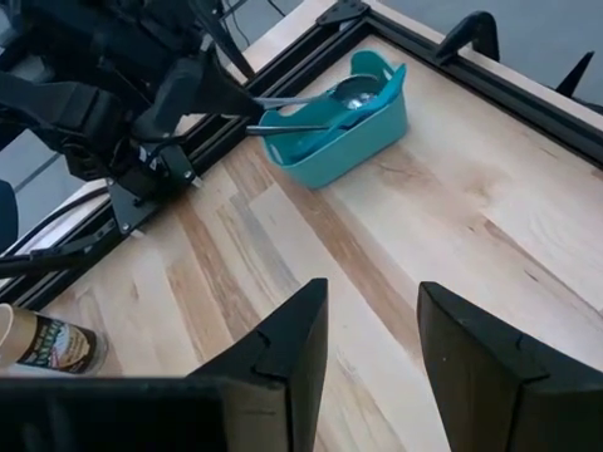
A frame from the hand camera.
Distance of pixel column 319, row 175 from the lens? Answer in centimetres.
44.0 cm.
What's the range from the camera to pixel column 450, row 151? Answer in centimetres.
40.4 cm.
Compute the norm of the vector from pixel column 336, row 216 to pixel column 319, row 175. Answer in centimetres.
4.8 cm.
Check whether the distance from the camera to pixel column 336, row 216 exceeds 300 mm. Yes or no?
Yes.
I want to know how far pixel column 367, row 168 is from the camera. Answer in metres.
0.443 m.
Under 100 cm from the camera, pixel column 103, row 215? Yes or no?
Yes.
